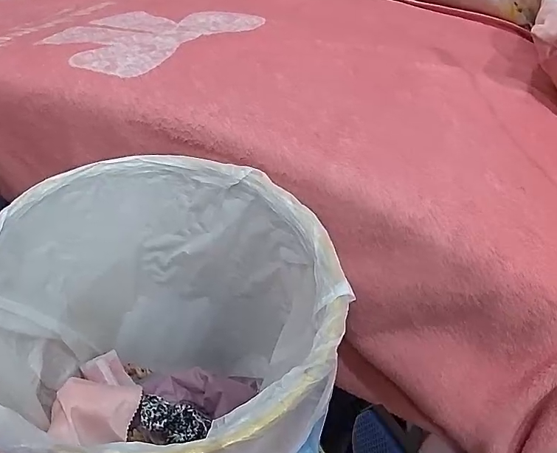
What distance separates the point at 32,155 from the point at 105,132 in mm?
149

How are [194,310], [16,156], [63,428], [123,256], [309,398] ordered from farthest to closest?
1. [16,156]
2. [194,310]
3. [123,256]
4. [63,428]
5. [309,398]

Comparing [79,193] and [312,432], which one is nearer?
[312,432]

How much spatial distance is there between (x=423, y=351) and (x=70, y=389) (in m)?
0.279

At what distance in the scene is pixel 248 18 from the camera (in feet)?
1.952

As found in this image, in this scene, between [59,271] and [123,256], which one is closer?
[59,271]

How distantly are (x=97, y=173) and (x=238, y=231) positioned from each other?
11.9cm

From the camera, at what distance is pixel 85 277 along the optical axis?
0.374 m

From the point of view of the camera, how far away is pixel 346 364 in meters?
0.380

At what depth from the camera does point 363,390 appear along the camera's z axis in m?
0.382

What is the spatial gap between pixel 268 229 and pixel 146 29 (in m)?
0.366

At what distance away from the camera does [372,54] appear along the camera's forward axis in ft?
1.677

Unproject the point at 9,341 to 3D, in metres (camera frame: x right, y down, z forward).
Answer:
(-0.183, 0.077, 0.267)

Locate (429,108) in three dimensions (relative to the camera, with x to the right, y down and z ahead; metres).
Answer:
(0.150, -0.116, 0.420)

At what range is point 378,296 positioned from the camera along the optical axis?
0.330 m

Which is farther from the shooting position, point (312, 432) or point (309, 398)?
point (312, 432)

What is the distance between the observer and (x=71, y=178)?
12.71 inches

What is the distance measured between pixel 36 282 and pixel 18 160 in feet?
0.859

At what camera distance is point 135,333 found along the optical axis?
0.433 m

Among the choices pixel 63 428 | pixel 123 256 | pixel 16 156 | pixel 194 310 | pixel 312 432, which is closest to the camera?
pixel 312 432

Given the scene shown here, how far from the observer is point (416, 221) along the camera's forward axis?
12.04 inches

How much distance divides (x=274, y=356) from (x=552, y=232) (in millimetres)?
233

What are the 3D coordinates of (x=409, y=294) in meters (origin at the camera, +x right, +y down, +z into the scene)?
(0.095, 0.045, 0.318)
